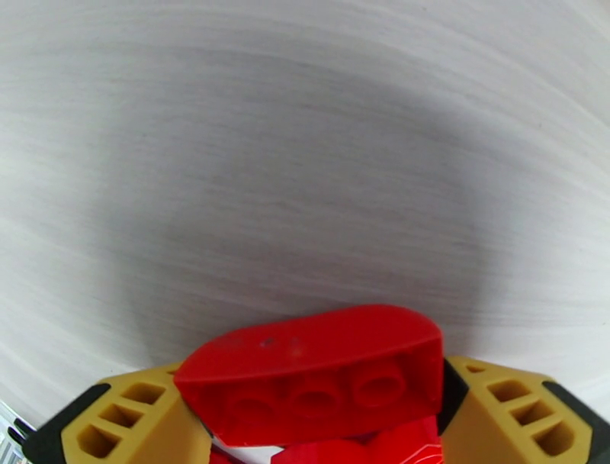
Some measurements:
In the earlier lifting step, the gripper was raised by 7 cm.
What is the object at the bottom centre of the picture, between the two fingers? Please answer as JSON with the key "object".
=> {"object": "toy building brick"}
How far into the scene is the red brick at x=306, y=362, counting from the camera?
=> 6.1 cm
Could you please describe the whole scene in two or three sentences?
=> A gripper with two yellow and black fingers is holding a red plastic toy brick, with its hollow underside facing the camera. Behind it is a pale grey, streaked surface that fills most of the view. More red parts are partly visible along the bottom edge.
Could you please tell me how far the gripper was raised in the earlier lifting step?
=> 7 cm
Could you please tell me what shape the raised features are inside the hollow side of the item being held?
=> Round, like short tubes
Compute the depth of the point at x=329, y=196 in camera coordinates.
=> 7.4 cm
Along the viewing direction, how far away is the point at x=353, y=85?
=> 6.6 cm
